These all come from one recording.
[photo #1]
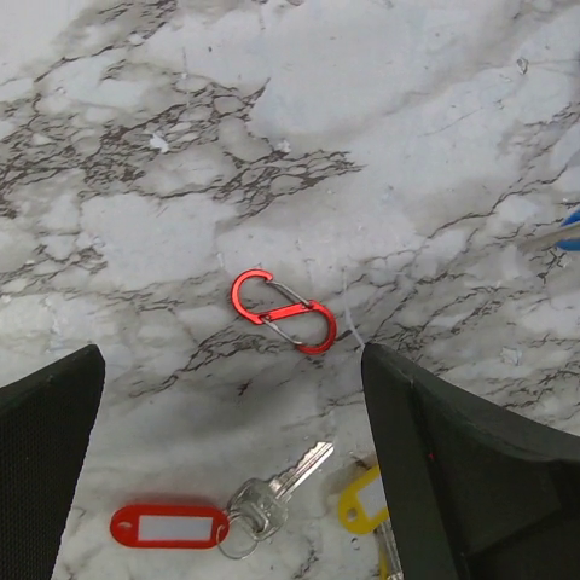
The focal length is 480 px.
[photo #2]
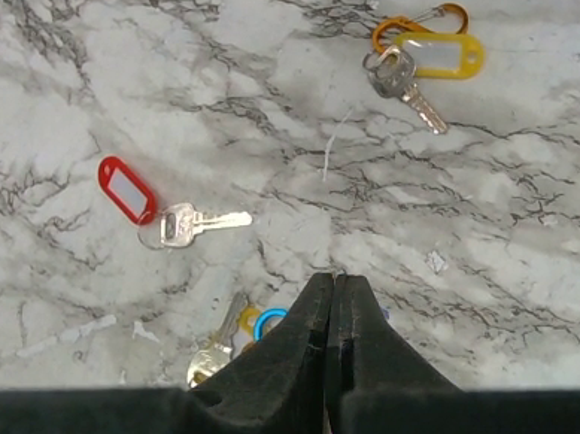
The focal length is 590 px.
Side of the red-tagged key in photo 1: left.
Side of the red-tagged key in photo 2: left.
